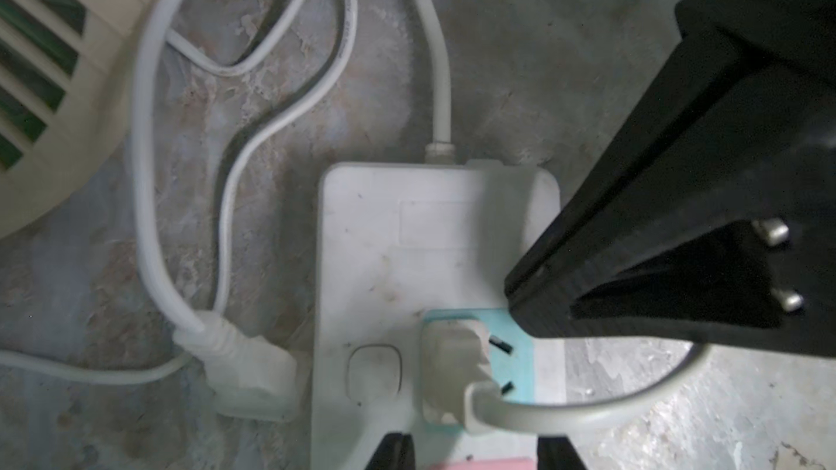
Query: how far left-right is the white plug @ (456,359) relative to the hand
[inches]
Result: Left: 0.2 inches.
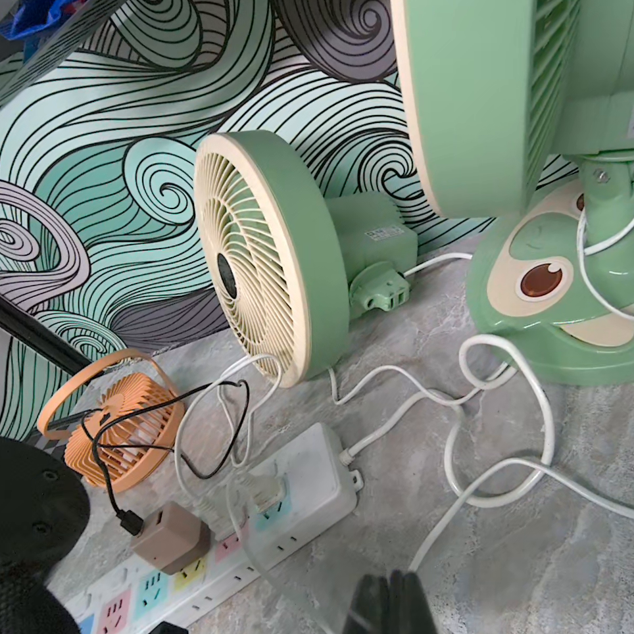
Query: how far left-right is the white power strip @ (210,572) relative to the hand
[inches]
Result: Left: 5.5 inches.
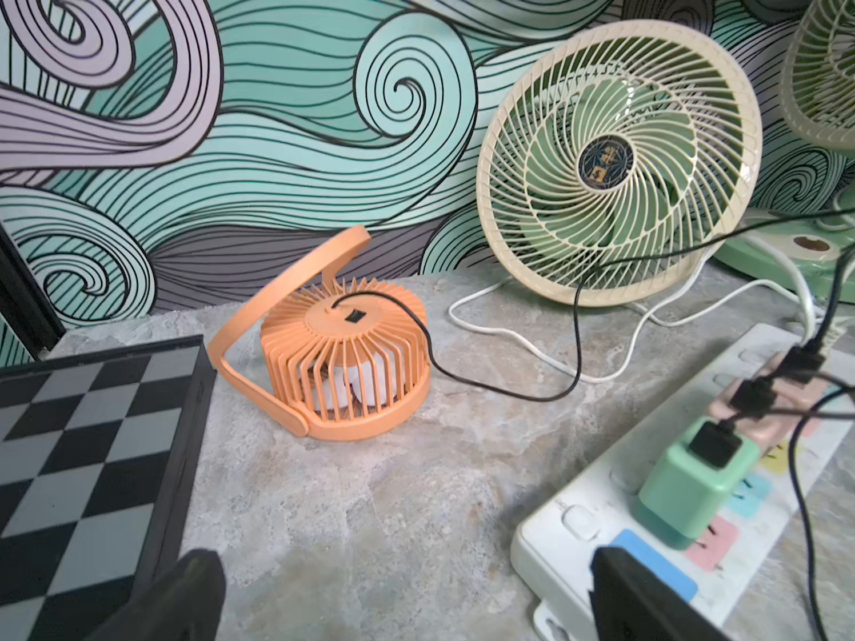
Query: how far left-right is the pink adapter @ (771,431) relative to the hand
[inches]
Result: Right: 6.4 inches.
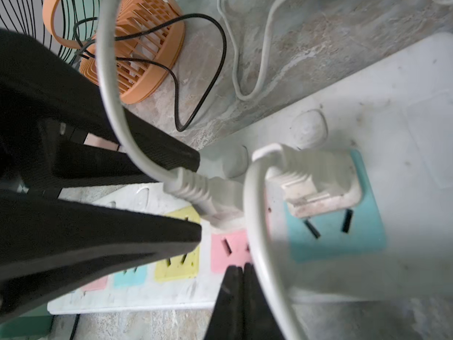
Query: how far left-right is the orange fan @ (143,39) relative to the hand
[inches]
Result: Left: 4.4 inches.
